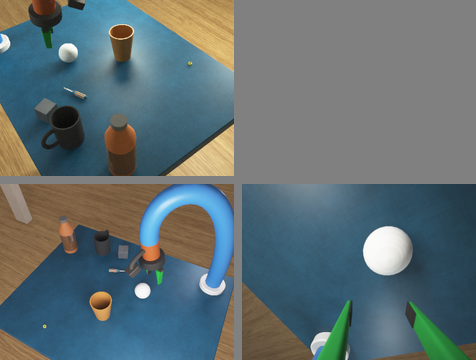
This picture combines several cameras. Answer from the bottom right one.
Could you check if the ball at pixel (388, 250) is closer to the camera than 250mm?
yep
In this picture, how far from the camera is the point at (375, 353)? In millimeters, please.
285mm from the camera.
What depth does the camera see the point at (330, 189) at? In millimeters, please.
About 155mm from the camera.
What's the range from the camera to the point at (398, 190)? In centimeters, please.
Close to 14.4cm.
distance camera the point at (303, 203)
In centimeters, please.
It's about 16.8cm away.
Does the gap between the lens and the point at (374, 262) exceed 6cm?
yep
